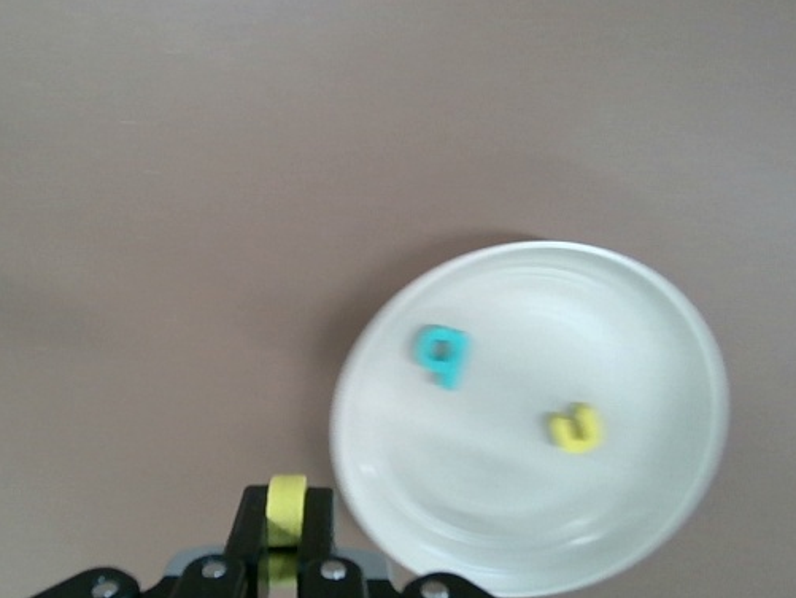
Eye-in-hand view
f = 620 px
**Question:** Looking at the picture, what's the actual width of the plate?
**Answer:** 7.9 inches

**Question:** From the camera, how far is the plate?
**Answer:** 13.0 inches

